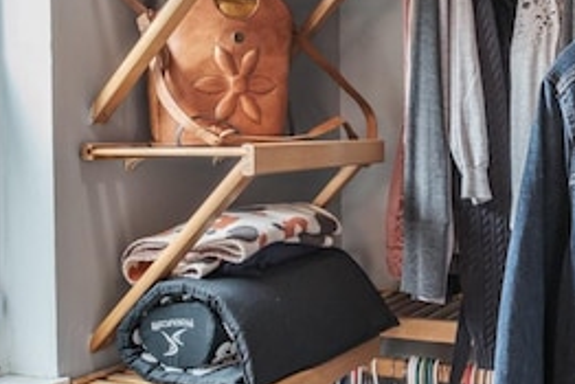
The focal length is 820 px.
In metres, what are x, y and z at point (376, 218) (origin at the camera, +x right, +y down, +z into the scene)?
(0.23, 0.07, 2.14)

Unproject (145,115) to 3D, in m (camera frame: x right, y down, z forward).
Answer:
(-0.26, -0.15, 1.57)

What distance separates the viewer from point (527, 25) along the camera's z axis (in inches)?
54.6

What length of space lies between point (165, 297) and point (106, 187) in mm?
238

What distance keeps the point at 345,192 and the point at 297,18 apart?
47cm

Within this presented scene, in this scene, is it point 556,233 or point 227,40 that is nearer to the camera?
point 556,233

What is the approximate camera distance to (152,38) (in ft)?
4.30

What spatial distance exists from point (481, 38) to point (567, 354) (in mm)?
705

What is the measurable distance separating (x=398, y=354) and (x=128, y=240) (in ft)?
2.87

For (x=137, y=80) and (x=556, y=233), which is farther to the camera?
(x=137, y=80)

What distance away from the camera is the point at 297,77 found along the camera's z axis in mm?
2073

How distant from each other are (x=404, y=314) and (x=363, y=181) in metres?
0.47

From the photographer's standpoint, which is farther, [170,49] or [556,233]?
[170,49]

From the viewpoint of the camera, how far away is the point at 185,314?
1.37 m

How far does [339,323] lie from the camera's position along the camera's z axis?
4.87 feet

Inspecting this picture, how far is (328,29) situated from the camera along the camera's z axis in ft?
6.92

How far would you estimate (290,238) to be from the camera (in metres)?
1.52

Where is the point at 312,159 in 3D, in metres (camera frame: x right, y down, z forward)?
(0.05, -0.06, 1.42)

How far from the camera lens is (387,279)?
2.15 m

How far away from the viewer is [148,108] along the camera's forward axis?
1.57 m

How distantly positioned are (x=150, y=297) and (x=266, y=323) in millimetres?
204
